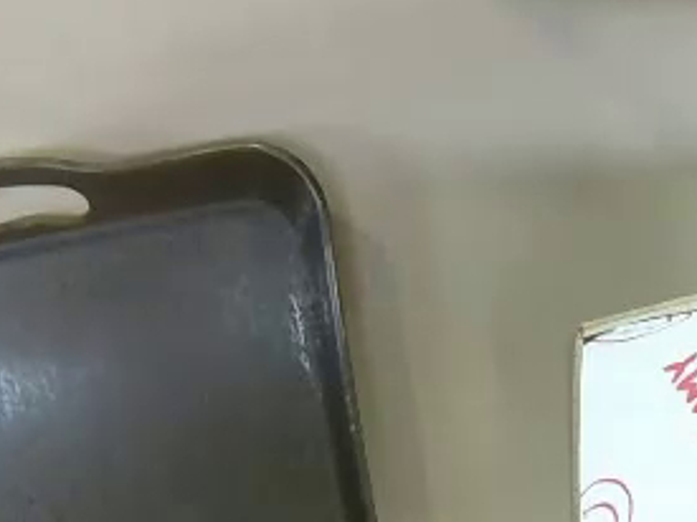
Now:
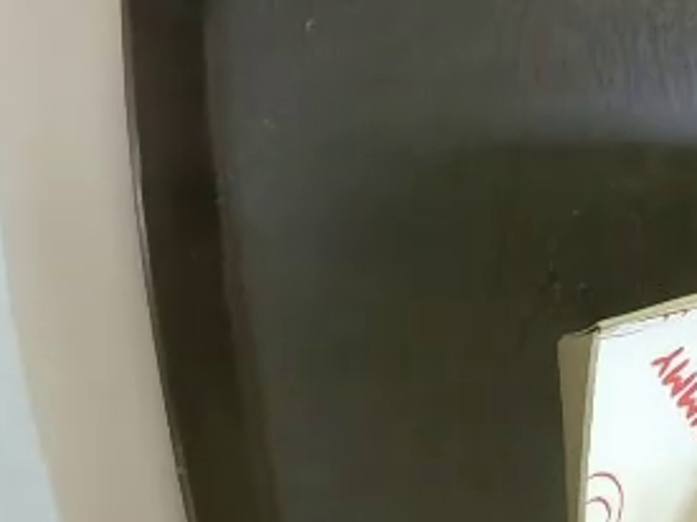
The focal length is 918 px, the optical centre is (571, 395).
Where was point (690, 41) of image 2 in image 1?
[91, 316]
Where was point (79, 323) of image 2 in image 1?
out of view
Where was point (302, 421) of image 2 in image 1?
out of view
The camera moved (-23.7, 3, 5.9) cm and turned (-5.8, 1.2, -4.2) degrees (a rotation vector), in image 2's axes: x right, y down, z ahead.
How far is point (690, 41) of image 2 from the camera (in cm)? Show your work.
Same point in image 1: (91, 316)
Lens distortion: too large to triangulate
Depth by eye ≈ 27.2 cm
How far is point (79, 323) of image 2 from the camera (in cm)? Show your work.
Same point in image 1: out of view, so can't triangulate
Depth by eye ≈ 29.6 cm
